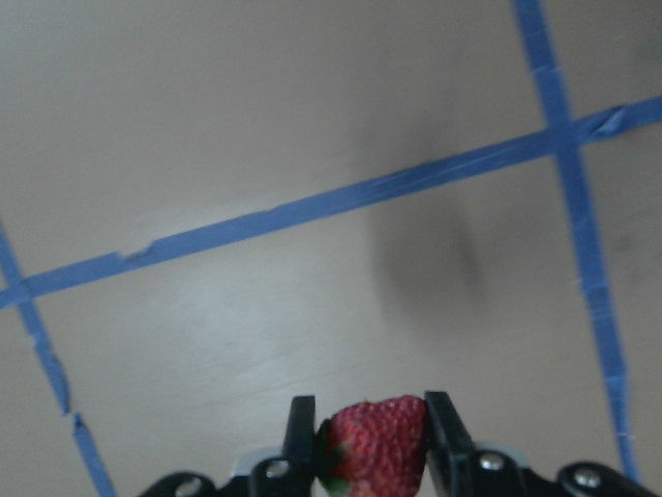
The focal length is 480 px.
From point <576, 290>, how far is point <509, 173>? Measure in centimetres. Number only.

5.5

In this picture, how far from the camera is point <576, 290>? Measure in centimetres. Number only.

19.4

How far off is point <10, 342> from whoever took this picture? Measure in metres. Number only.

0.228

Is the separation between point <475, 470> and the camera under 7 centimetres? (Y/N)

N

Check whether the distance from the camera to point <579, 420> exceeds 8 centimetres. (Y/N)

Y

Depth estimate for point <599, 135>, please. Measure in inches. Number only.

7.2

